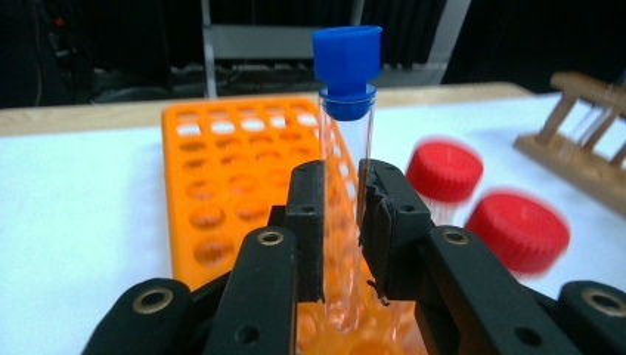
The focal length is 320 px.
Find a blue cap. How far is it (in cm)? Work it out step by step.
Pixel: (347, 70)
Endpoints: (346, 27), (346, 120)
Span in pixels = 120 - 27 = 93 px
Real span: about 1.8 cm
Distance from the camera = focal length * real span / span in pixels = 320 * 1.8 / 93 = 6.2 cm
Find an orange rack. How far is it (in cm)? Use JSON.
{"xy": [222, 170], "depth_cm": 19.4}
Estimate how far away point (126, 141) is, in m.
0.288
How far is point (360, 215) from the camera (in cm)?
8.5
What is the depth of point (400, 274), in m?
0.079
